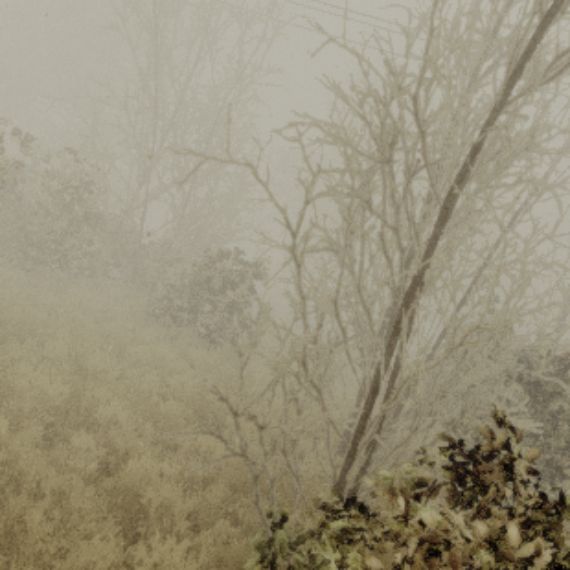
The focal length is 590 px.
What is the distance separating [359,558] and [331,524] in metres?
0.31

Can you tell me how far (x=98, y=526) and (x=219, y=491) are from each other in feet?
4.68

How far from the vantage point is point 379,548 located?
3.59m

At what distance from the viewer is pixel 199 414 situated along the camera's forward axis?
9786 millimetres

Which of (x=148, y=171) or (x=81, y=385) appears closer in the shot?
(x=81, y=385)

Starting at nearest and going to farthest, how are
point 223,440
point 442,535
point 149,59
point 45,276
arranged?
point 442,535, point 223,440, point 45,276, point 149,59

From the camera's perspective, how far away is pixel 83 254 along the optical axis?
1843 centimetres

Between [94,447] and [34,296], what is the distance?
7.21m

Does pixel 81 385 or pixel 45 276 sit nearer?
pixel 81 385

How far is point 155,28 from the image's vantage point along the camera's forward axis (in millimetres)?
18044

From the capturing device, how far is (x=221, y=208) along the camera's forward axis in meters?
20.5

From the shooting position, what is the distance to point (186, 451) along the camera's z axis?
826 centimetres

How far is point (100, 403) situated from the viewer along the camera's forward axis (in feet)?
28.6

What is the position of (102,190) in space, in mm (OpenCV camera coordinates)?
(-5244, -2977, 18751)

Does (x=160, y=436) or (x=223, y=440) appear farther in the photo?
(x=160, y=436)

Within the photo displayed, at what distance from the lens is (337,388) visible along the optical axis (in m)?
15.8

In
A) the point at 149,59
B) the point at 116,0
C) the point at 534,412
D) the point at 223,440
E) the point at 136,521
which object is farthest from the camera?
the point at 116,0

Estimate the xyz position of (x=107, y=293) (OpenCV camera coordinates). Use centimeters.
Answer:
(-494, 8, 1869)

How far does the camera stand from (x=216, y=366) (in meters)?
13.7

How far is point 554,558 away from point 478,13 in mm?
7259

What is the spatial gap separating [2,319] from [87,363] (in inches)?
88.3
